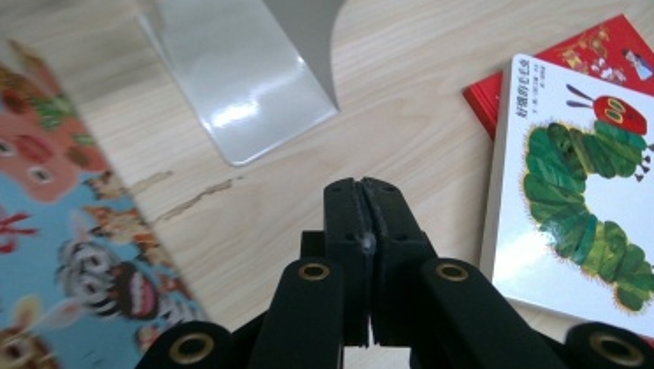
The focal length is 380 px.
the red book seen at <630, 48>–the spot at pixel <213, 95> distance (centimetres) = 34.0
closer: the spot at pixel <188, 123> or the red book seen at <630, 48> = spot at pixel <188, 123>
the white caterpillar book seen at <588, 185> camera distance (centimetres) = 25.4
